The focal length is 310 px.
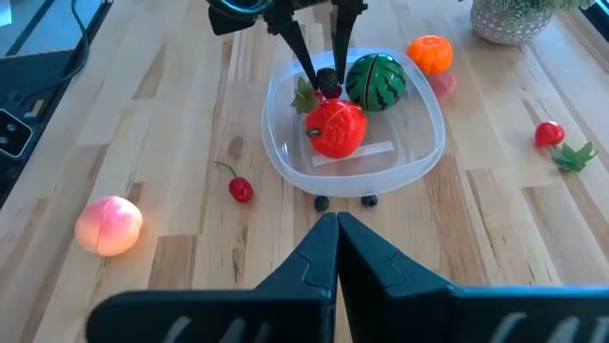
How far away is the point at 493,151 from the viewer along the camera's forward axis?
0.33 meters

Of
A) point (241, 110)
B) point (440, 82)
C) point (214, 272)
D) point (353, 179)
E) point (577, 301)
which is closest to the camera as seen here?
point (577, 301)

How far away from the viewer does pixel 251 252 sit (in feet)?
0.93

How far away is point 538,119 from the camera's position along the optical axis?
345 mm

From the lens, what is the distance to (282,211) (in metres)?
0.30

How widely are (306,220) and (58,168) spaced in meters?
0.30

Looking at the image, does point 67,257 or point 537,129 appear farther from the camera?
point 537,129

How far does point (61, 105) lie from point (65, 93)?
0.02 m

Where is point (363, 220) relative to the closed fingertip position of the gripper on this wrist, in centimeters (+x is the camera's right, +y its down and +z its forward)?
(3.9, 2.7, 18.4)

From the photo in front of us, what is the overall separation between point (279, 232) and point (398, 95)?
0.19 meters

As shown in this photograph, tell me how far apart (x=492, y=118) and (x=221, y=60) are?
0.36m

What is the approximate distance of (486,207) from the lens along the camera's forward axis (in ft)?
0.96

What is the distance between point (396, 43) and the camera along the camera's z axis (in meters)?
0.43

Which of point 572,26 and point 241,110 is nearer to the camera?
point 241,110

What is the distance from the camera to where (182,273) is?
277 mm

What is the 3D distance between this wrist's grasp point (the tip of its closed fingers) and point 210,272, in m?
0.21

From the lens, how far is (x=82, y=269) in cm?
28.6

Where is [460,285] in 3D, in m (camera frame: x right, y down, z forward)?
(0.125, 0.094, 0.256)

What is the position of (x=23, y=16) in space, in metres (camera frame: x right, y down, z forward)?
(-0.500, -0.271, 0.533)

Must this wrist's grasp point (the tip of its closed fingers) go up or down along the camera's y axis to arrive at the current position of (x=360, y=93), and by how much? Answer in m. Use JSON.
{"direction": "up", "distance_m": 0.103}

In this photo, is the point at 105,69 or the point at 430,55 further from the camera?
the point at 105,69

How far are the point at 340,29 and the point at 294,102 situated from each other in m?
0.09

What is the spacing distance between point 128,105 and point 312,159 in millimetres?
259

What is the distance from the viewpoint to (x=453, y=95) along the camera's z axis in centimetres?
37.3

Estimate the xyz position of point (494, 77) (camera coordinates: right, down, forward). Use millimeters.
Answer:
(230, -119, 385)

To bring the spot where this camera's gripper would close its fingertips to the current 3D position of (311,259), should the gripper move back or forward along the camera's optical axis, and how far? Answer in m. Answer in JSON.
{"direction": "back", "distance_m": 0.039}

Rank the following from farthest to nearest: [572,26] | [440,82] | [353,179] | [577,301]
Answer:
[572,26] > [440,82] > [353,179] > [577,301]
